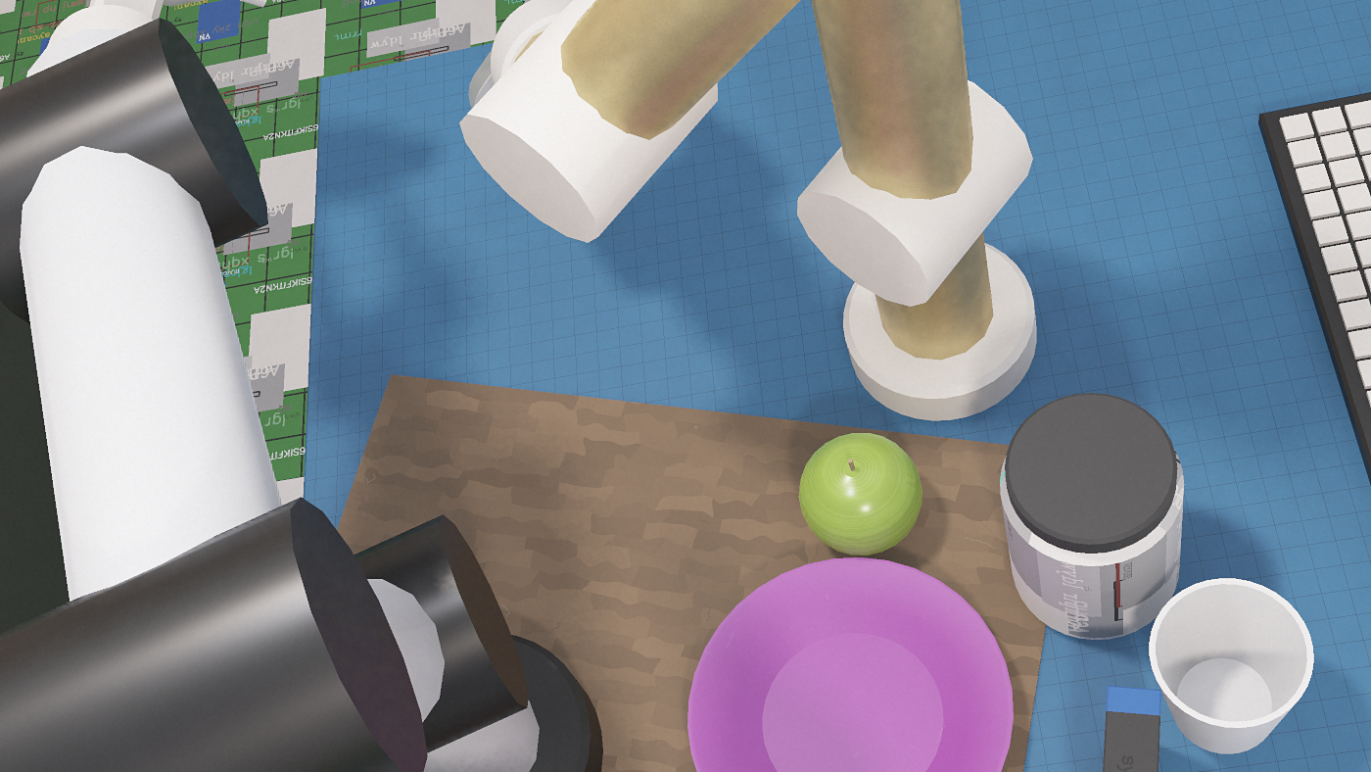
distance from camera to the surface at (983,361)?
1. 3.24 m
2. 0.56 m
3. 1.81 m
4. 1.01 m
4. 1.01 m
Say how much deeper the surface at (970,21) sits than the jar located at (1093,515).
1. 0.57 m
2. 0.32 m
2. 0.32 m
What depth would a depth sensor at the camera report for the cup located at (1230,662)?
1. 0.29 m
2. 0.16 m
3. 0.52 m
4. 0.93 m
4. 0.93 m
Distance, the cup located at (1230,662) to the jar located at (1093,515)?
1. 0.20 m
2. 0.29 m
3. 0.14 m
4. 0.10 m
3. 0.14 m
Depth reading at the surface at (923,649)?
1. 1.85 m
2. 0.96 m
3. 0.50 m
2. 0.96 m
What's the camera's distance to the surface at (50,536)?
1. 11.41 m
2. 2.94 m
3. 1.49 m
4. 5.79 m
3. 1.49 m
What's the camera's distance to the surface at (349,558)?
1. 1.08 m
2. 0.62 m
2. 0.62 m
